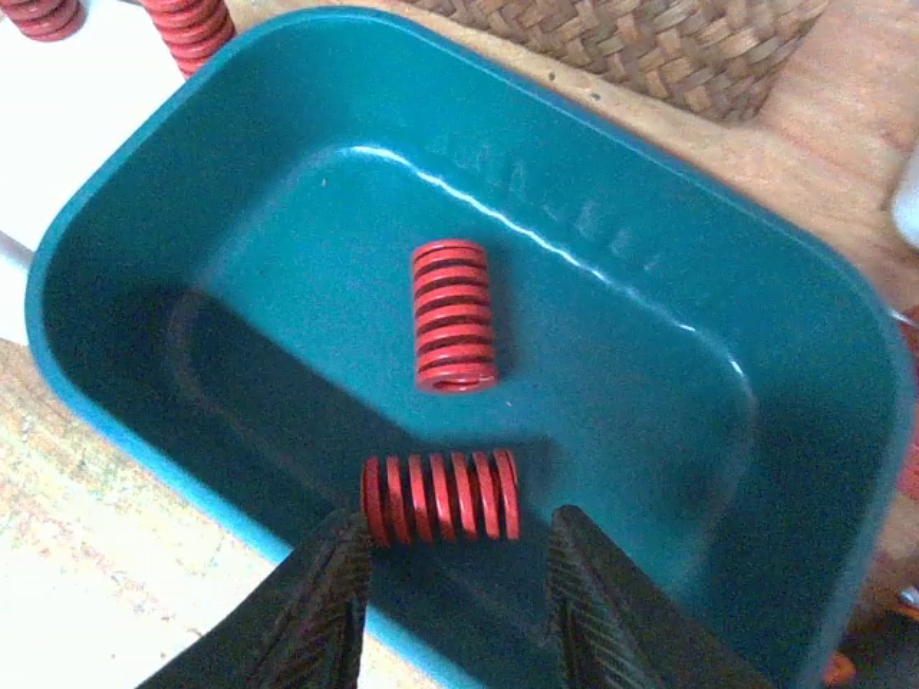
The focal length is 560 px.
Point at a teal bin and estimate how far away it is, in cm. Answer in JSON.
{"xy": [86, 231], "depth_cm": 17.1}
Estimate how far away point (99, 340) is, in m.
0.18
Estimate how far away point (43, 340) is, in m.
0.15
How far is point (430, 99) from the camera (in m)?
0.21
